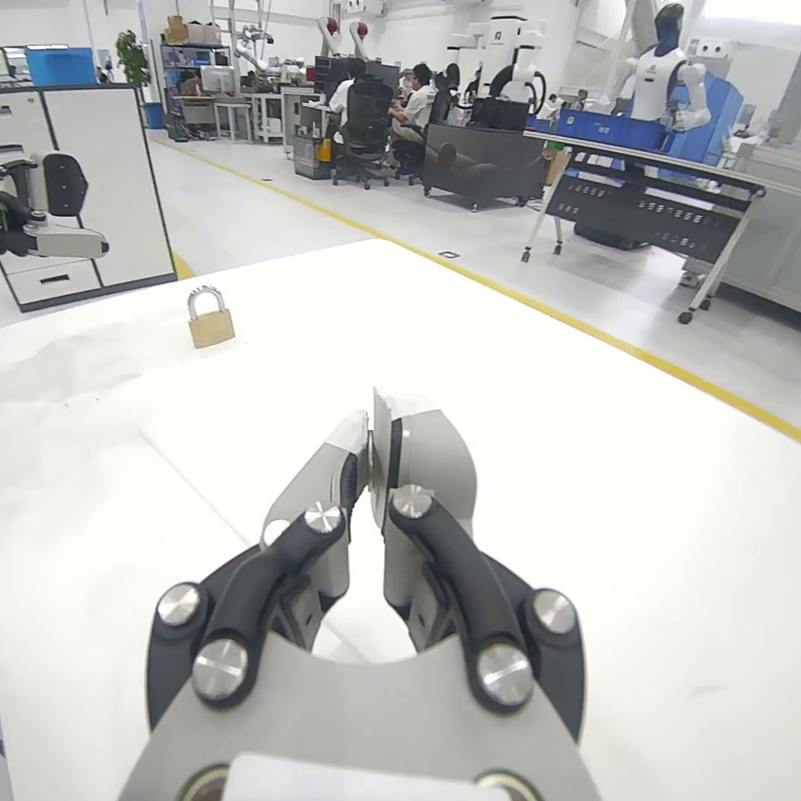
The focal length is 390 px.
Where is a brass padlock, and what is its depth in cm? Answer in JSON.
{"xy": [213, 327], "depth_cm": 42.1}
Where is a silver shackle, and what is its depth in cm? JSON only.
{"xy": [206, 288], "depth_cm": 42.6}
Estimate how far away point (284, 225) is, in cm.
290.8
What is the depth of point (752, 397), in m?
1.445
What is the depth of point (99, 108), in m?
1.599
